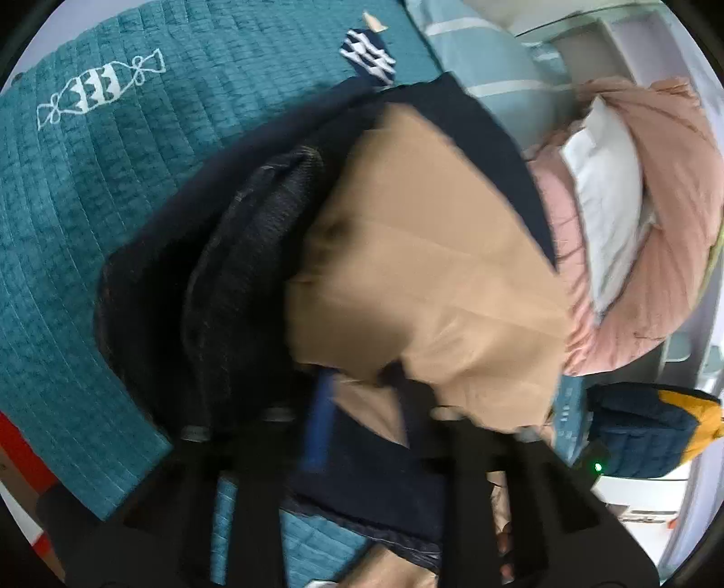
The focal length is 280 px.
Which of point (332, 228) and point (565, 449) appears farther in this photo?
point (565, 449)

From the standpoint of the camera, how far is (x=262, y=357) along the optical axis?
125 mm

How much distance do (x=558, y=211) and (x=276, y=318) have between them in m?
0.35

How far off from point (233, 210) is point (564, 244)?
38.5cm

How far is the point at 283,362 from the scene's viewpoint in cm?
12.7

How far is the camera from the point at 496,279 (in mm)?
134

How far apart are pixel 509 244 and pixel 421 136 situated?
0.248 feet

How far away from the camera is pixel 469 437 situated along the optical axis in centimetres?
7.4

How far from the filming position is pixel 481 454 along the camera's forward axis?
0.07 metres

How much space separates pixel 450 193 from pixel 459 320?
61 mm

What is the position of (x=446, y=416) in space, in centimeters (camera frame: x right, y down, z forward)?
(2.9, 4.2, 8.6)

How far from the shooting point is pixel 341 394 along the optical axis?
0.12 m

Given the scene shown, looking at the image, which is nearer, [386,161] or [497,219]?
[386,161]

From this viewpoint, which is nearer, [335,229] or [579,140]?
[335,229]

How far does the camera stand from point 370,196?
0.11 meters

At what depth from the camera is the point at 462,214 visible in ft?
0.41

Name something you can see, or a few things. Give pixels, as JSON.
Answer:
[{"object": "pink duvet", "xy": [669, 190]}, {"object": "teal quilt", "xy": [90, 217]}]

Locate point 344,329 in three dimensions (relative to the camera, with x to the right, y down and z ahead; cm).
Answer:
(-0.8, 1.6, 11.9)
